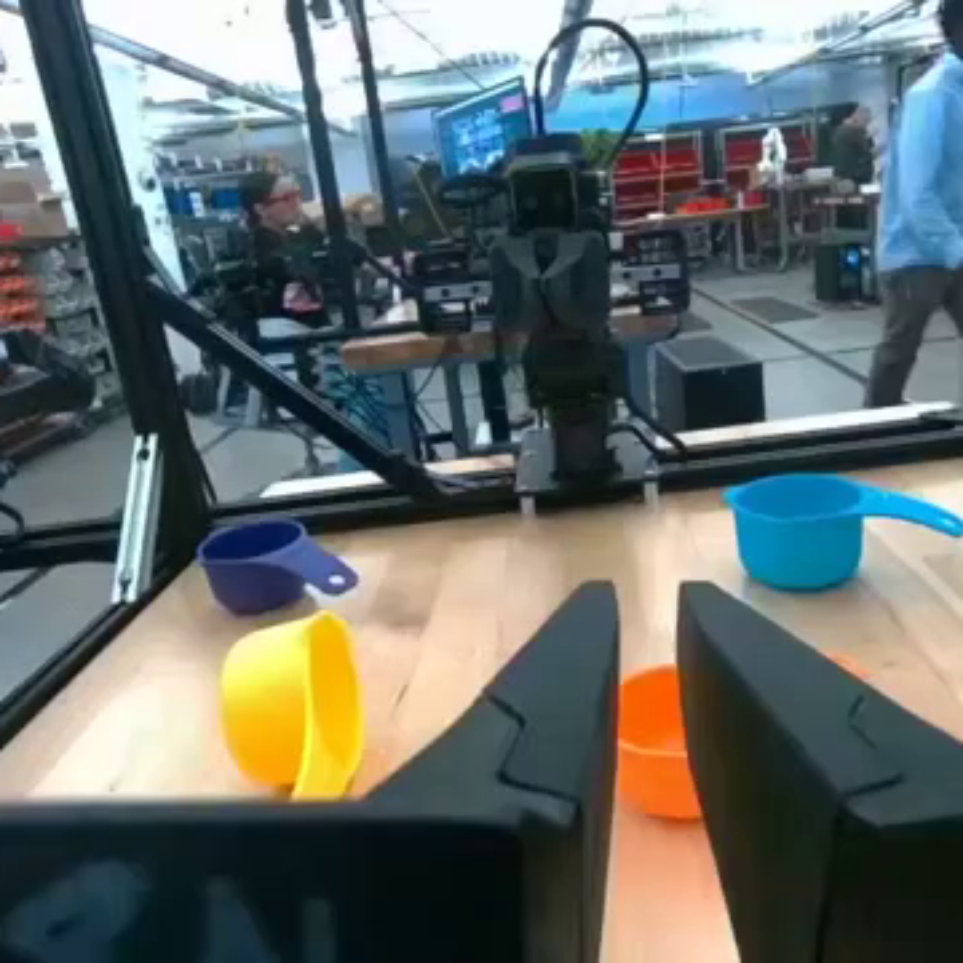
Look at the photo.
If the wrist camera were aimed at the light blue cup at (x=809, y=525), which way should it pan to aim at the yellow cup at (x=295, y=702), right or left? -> left
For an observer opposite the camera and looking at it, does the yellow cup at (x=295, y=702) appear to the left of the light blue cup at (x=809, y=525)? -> no
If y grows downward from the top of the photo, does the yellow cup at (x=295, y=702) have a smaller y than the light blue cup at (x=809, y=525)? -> no
